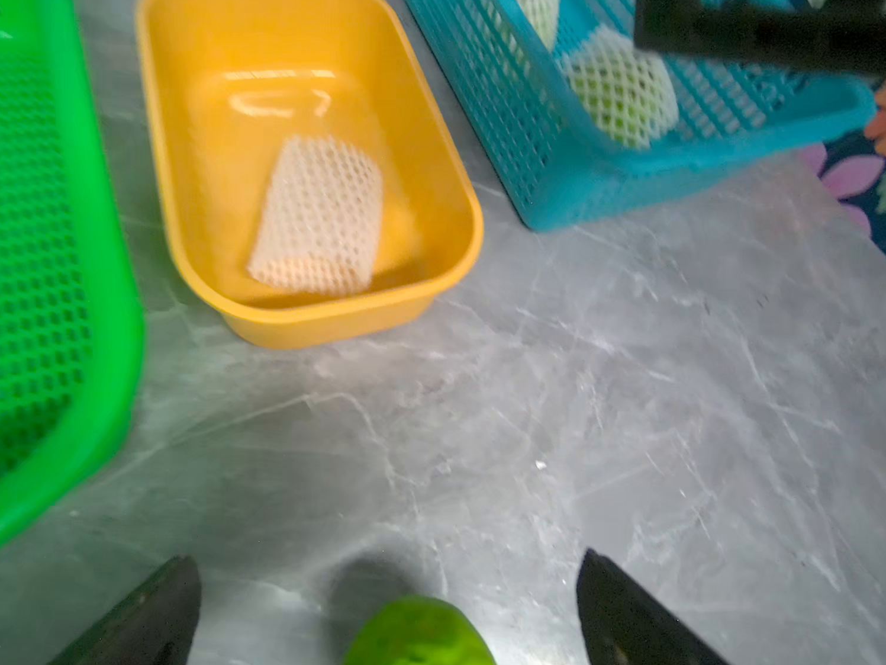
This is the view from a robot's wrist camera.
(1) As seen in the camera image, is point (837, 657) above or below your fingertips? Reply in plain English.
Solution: In the camera image, point (837, 657) is below the fingertips.
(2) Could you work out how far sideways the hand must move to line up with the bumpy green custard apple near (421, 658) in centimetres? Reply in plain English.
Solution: 0.9 cm right, approximately.
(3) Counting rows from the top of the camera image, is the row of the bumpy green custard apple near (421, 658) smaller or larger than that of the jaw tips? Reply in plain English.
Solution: The row number is larger for the bumpy green custard apple near (421, 658).
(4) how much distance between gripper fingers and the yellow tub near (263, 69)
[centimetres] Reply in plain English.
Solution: The gap is 35.2 cm.
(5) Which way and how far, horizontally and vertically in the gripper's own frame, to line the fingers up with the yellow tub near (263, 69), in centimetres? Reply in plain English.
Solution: Move the gripper 10.4 cm left and 13.2 cm up.
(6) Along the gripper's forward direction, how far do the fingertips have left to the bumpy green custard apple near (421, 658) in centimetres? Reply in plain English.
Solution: About 1.7 cm, forward only.
